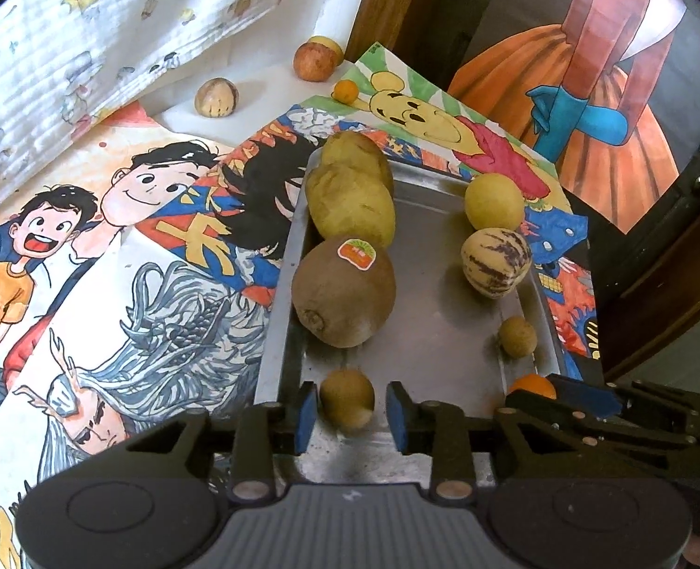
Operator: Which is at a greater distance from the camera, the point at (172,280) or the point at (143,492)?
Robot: The point at (172,280).
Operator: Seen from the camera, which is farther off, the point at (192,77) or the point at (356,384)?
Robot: The point at (192,77).
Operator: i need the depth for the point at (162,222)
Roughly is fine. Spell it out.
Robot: Twenty-one centimetres.
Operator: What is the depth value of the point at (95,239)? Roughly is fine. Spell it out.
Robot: Nineteen centimetres.
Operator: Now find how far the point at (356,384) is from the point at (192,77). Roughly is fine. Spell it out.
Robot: Thirty-eight centimetres.
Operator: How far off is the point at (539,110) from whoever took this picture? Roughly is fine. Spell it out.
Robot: Sixty-one centimetres.
